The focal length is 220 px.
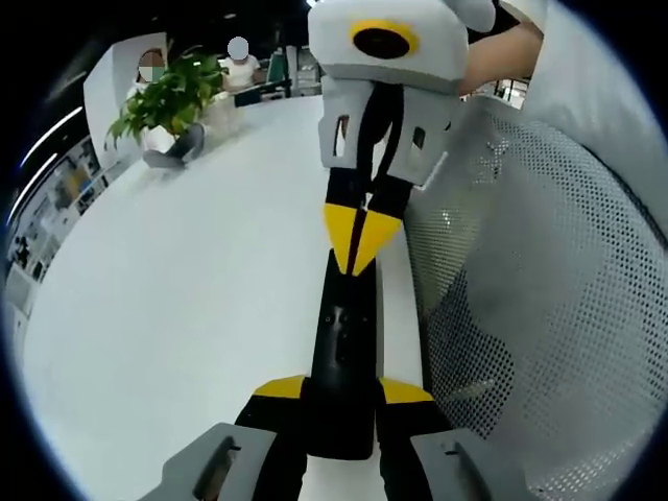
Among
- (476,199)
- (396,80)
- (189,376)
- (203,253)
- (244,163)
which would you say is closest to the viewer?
(396,80)

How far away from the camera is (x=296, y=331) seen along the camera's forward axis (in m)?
0.148

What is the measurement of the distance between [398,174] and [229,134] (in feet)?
1.931

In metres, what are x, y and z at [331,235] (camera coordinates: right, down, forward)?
(-0.009, -0.021, 0.143)

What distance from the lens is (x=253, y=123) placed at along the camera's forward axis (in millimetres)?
567

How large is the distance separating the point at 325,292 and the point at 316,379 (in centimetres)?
6.1

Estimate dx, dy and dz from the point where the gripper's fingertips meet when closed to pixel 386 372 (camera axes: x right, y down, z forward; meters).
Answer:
(0.029, 0.016, 0.004)

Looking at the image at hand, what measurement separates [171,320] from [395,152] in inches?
8.56

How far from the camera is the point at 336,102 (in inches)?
4.12

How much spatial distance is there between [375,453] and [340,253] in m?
0.127

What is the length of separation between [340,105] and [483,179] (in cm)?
14.0

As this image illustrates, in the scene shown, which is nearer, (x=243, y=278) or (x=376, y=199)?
(x=376, y=199)

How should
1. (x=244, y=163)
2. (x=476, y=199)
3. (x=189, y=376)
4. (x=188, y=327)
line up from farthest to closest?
(x=244, y=163)
(x=476, y=199)
(x=188, y=327)
(x=189, y=376)

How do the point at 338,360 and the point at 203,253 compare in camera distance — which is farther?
the point at 203,253

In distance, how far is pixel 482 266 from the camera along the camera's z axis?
6.21 inches

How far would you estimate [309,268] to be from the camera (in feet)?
0.602

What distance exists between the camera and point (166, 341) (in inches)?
5.28

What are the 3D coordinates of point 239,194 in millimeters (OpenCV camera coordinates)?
(-144, -99, 265)

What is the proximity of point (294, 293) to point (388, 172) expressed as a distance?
11.1 cm

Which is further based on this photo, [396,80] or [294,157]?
[294,157]

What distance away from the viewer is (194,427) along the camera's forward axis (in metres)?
0.095

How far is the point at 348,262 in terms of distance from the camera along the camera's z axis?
0.486 feet

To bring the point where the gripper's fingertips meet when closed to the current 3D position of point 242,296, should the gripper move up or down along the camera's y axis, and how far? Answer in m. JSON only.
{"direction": "up", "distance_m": 0.026}

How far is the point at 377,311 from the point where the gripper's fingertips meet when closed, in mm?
46

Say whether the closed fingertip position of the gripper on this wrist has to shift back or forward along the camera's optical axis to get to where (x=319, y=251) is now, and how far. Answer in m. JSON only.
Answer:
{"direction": "forward", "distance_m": 0.072}

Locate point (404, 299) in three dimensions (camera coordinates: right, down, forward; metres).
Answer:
(0.046, 0.024, 0.164)

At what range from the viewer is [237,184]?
285 millimetres
